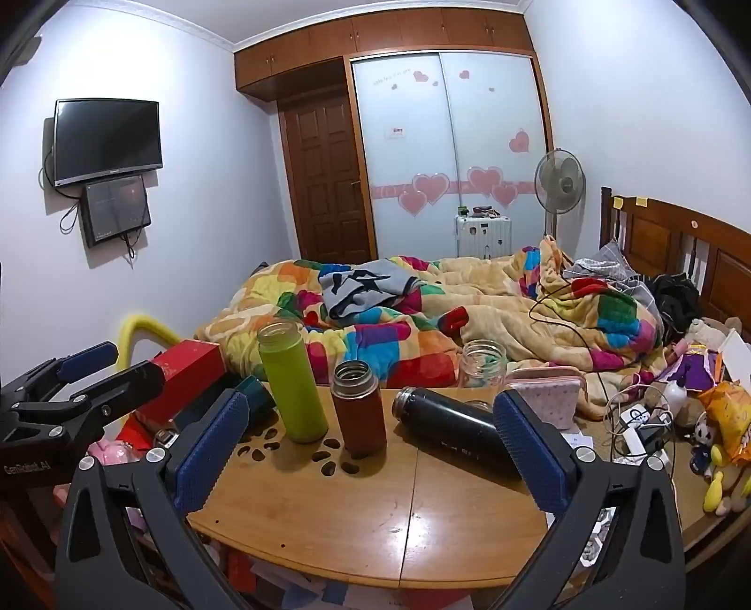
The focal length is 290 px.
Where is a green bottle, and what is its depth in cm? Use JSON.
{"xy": [282, 350], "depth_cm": 33.8}
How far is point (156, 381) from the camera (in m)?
0.207
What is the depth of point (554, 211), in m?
1.497
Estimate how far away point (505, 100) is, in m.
1.620
